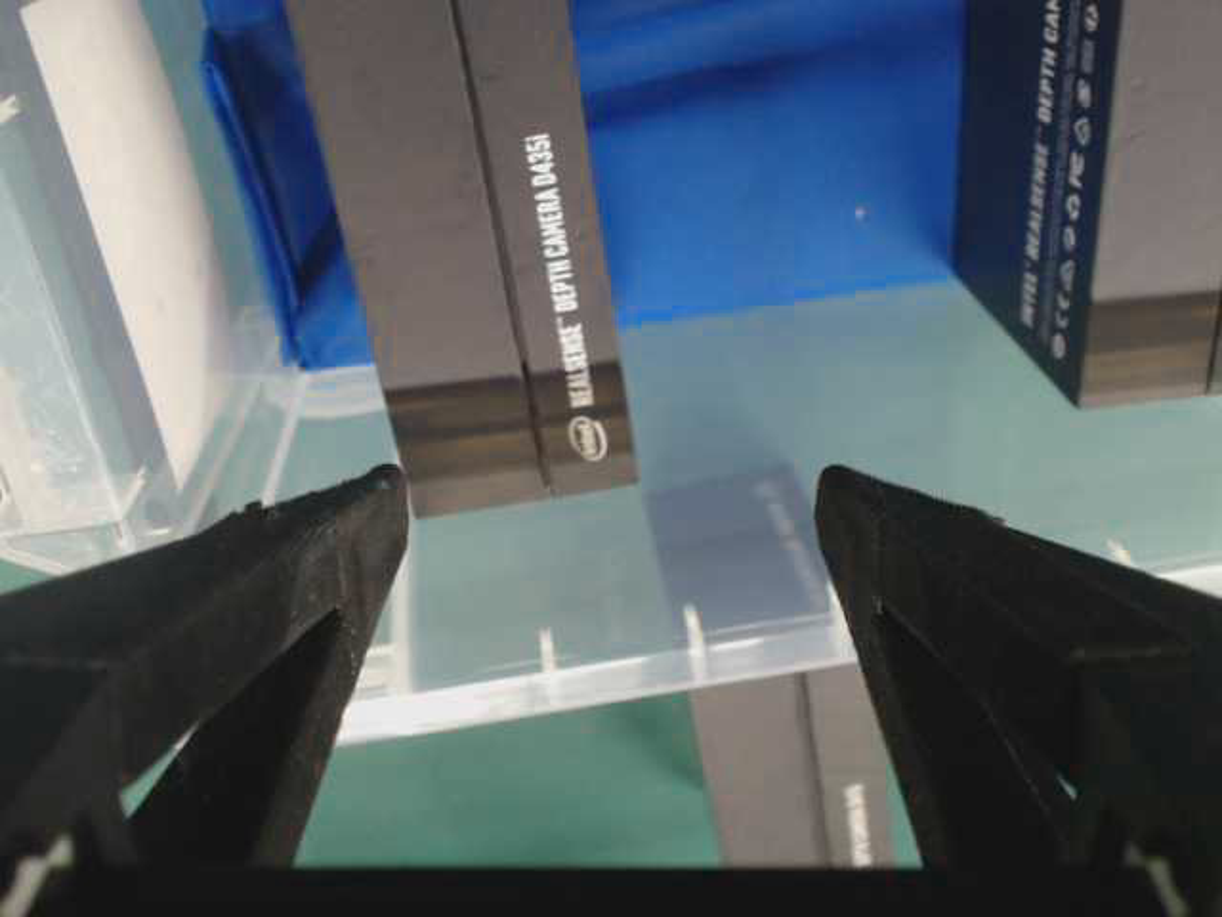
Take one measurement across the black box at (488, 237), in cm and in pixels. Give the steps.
True span ≈ 5.1 cm
Opposite edges: (351, 259), (599, 221)
Span in pixels = √((599 − 351)² + (259 − 221)²) = 251 px
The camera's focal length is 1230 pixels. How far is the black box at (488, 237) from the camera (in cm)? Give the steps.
Distance from the camera = focal length × true span / span in pixels = 1230 × 5.1 / 251 = 25.0 cm
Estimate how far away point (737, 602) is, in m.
0.259
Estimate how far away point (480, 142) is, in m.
0.244
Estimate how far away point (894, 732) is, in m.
0.135
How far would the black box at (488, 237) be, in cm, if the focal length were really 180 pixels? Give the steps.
Distance from the camera = focal length × true span / span in pixels = 180 × 5.1 / 251 = 3.7 cm
